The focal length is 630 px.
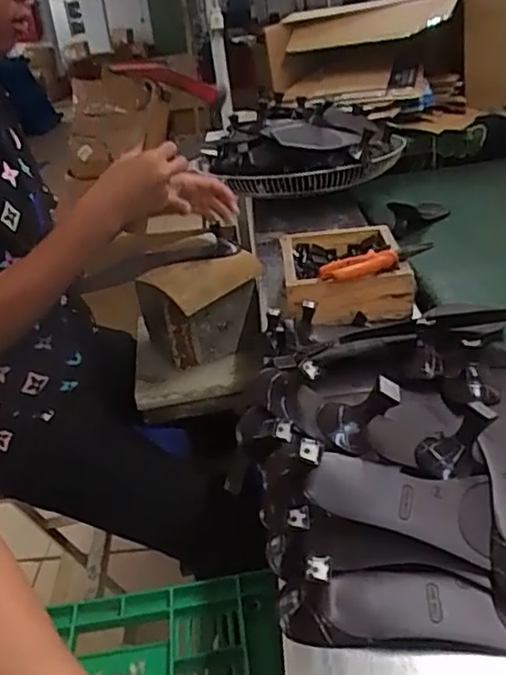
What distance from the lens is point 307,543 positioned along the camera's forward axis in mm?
437

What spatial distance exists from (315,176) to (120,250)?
399 mm

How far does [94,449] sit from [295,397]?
0.50m

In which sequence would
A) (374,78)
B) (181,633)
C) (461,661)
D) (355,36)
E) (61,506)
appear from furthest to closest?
1. (355,36)
2. (374,78)
3. (61,506)
4. (181,633)
5. (461,661)

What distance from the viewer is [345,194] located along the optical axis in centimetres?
142.8

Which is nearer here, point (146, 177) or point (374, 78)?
point (146, 177)

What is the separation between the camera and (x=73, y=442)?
91.6 centimetres

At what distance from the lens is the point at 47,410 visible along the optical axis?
90.4 centimetres

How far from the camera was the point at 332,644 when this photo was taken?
15.58 inches

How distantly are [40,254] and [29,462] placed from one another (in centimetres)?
29.5

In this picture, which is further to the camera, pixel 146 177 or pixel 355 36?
pixel 355 36

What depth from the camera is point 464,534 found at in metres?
0.42

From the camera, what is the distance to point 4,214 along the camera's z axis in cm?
86.3

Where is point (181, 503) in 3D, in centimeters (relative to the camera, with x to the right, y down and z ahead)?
(-10.9, 25.3, 96.3)

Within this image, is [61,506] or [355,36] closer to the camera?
[61,506]

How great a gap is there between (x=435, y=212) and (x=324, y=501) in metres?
0.97

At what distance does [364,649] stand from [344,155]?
969mm

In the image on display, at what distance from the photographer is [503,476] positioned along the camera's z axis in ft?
1.51

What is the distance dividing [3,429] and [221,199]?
0.48m

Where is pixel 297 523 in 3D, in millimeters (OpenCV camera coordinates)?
(30, 125, 424)

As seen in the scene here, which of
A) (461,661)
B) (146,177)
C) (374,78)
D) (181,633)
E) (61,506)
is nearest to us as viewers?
(461,661)

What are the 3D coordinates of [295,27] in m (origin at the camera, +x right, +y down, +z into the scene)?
(0.133, -0.969, 1.990)

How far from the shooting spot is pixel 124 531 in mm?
945
